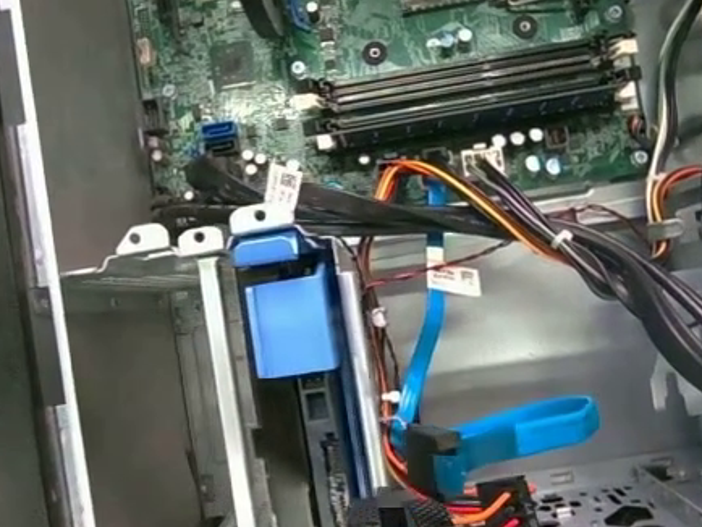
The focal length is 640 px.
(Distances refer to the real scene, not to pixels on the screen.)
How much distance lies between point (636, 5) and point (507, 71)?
0.264 feet

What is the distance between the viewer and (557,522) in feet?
0.910

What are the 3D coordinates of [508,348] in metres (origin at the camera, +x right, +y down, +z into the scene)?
(0.081, 0.044, 0.329)

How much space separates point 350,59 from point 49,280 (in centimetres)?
20.2

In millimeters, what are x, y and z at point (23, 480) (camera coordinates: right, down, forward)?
(-84, 56, 162)

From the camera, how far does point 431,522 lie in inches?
5.91

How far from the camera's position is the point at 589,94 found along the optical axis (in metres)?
0.286

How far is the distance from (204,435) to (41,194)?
19.1 cm

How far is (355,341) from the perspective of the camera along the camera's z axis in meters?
0.186

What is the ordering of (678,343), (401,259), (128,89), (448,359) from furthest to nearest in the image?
(448,359) → (128,89) → (401,259) → (678,343)

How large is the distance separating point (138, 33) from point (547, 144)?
0.213 m

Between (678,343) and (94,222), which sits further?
(94,222)

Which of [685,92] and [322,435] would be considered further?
[685,92]

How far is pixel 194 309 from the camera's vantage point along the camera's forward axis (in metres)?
0.336

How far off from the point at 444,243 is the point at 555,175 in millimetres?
77

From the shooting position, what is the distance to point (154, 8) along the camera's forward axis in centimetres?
33.0

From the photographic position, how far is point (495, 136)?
305 millimetres

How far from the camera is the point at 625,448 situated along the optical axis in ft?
1.054

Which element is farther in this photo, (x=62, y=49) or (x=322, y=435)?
(x=62, y=49)

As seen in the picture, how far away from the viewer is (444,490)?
0.130 metres

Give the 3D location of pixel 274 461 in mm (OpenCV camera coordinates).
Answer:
(-22, 56, 180)

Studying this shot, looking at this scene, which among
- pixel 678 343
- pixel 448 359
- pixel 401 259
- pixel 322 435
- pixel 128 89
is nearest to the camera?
pixel 322 435

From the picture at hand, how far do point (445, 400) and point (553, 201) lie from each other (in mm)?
114
